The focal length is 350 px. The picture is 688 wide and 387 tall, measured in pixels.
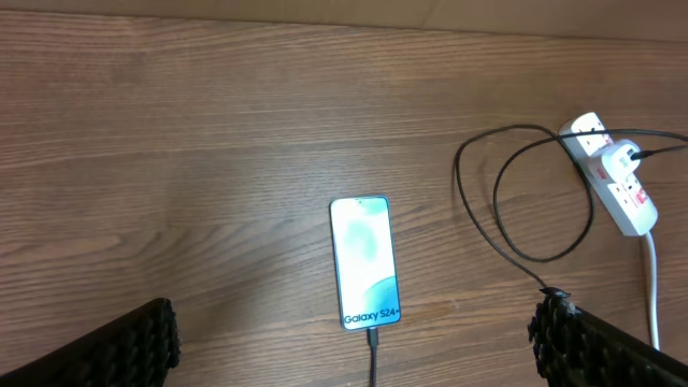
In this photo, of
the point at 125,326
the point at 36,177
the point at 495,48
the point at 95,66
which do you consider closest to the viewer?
the point at 125,326

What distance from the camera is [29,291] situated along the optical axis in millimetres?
346

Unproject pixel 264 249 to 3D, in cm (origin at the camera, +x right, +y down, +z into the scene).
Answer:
(-9.4, 6.5, 41.0)

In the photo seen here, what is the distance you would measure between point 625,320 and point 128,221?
70.5cm

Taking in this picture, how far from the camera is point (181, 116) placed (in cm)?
40.6

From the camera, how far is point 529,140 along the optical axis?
1.745 ft

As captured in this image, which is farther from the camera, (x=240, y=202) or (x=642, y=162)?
(x=642, y=162)

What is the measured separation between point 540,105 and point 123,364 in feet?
2.03

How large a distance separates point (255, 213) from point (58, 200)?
20.2 centimetres

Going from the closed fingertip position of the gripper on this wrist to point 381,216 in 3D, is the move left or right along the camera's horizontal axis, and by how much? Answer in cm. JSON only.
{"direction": "right", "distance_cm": 4.7}

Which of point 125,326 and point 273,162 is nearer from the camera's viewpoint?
point 125,326

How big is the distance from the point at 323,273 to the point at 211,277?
12.8 cm

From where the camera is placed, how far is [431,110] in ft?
1.62

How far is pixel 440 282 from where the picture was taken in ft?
1.52

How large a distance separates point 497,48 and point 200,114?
0.45 m

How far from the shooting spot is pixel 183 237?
1.277ft

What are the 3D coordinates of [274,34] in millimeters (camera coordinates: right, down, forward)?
(-91, -206, 450)

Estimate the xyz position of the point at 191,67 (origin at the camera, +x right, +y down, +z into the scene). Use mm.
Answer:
(-184, -152, 417)

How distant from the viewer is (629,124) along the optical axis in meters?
0.59

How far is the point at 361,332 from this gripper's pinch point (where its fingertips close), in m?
0.36

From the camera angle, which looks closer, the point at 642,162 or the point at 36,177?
the point at 36,177

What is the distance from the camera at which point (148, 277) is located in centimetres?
37.5

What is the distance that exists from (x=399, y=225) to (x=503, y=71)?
29.9cm

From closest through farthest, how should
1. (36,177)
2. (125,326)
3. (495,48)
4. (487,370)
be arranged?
(125,326)
(36,177)
(487,370)
(495,48)

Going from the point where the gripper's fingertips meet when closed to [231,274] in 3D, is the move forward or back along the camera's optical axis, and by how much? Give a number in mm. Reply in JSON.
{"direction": "forward", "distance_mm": 302}

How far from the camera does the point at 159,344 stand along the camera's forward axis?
0.263 ft

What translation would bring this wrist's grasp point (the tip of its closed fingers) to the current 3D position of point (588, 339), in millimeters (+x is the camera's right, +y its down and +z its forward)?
(53, -3, -21)
